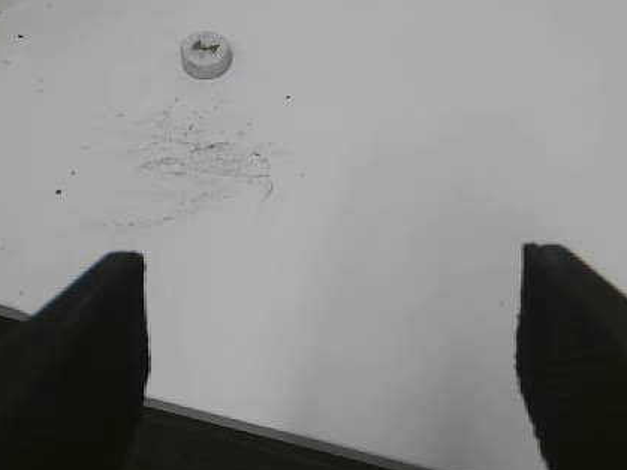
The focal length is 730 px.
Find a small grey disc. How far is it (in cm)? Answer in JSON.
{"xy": [205, 53], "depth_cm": 44.6}
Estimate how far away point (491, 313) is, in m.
0.376
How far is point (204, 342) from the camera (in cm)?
35.4
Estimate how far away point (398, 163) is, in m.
0.425
